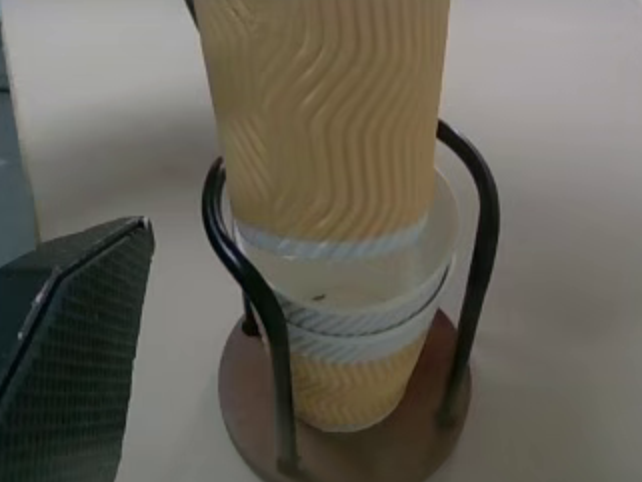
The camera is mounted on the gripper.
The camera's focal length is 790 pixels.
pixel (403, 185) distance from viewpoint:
19.8 centimetres
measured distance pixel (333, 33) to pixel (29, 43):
37.0 centimetres
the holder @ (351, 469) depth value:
30.9 centimetres
